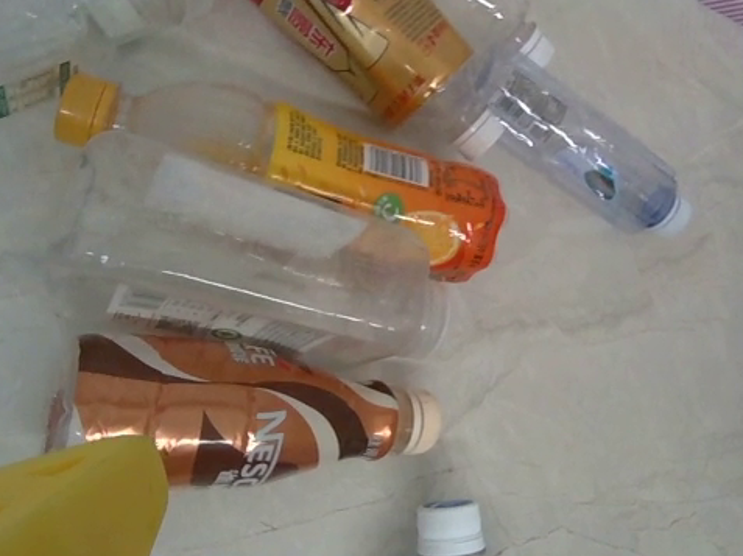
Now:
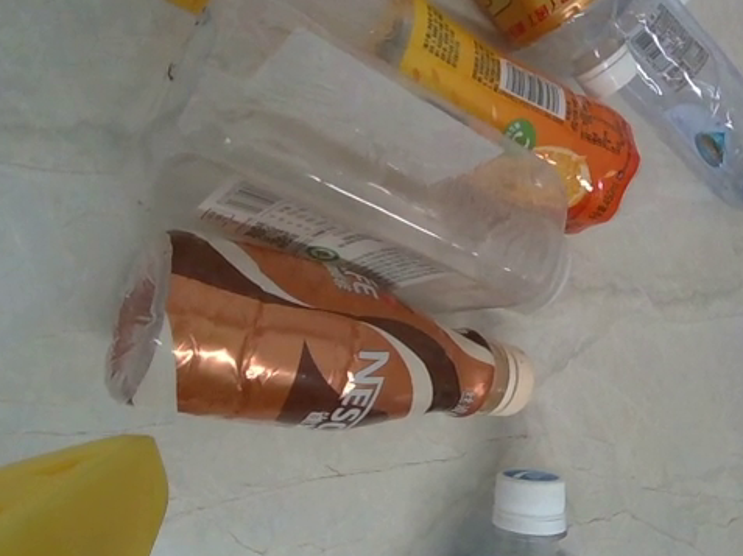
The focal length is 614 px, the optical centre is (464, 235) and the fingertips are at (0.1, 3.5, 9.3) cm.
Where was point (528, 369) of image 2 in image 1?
[434, 408]
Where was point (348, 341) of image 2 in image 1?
[245, 406]
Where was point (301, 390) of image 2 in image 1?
[206, 453]
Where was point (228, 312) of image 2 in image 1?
[130, 396]
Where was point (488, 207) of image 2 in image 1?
[353, 276]
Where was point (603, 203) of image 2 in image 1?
[478, 252]
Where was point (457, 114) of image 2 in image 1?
[319, 201]
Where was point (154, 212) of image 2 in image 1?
[71, 321]
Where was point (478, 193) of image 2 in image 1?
[343, 266]
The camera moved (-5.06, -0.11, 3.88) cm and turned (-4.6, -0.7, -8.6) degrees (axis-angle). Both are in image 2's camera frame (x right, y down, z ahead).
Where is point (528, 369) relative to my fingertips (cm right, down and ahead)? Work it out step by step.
Same point in image 1: (434, 408)
Lens distortion: small
Without the rotation = (434, 408) rotated by (4.6, 0.7, 8.6) degrees = (421, 350)
Parallax in x = 421 - 528 = -107 px
Pixels from centre = 421 - 464 = -43 px
Depth = (focal length * move right - pixels from centre * move ahead) / parallax = (614 * (-5.06) - (-43) * 3.88) / (-107) = (-3106.84 - (-166.84)) / (-107) = -2940 / (-107) = 27.5 cm
Right of the camera = (x - centre x) * depth / focal length = (528 - 464) * 27.5 / 614 = 2.9 cm
Down from the camera = (y - centre y) * depth / focal length = (369 - 235) * 27.5 / 614 = 6.0 cm
Offset = (right, down, depth) - fingertips = (2.9, 6.0, 27.5) - (0.1, 3.5, 9.3) = (2.8, 2.5, 18.2) cm
If I closed now, would that point be between the fingertips? no
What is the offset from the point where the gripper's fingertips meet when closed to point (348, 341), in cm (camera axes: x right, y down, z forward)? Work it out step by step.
Same point in image 1: (245, 406)
Lens distortion: small
Without the rotation = (245, 406) rotated by (4.6, 0.7, 8.6) degrees = (238, 320)
Parallax in x = 238 - 348 = -110 px
Pixels from centre = 238 - 464 = -226 px
Depth = (focal length * move right - pixels from centre * move ahead) / parallax = (614 * (-5.06) - (-226) * 3.88) / (-110) = (-3106.84 - (-876.88)) / (-110) = -2229.96 / (-110) = 20.3 cm
Right of the camera = (x - centre x) * depth / focal length = (348 - 464) * 20.3 / 614 = -3.8 cm
Down from the camera = (y - centre y) * depth / focal length = (341 - 235) * 20.3 / 614 = 3.5 cm
Offset = (right, down, depth) - fingertips = (-3.8, 3.5, 20.3) - (0.1, 3.5, 9.3) = (-3.9, 0.0, 11.0) cm
If I closed now, would that point be between the fingertips? no
